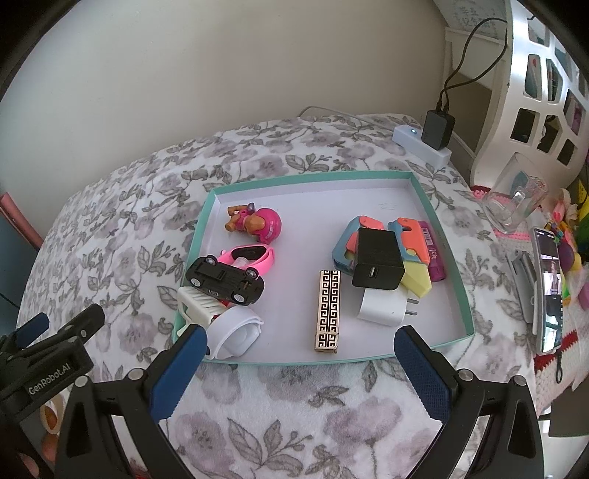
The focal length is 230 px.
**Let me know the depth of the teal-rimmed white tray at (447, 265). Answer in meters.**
0.215 meters

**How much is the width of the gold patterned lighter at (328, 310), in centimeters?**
2.1 centimeters

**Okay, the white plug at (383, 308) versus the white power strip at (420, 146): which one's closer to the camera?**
The white plug

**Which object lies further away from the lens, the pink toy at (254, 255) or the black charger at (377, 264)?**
The pink toy

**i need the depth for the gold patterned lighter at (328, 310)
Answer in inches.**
8.2 inches

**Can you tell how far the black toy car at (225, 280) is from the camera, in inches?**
7.9 inches

